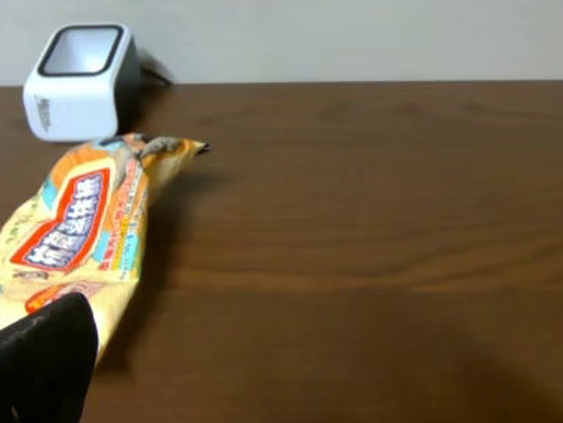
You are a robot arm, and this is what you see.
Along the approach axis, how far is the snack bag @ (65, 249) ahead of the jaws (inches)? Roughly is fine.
7 inches
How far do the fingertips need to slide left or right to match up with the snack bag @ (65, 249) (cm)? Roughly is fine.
17 centimeters to the left
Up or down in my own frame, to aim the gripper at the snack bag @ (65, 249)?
down
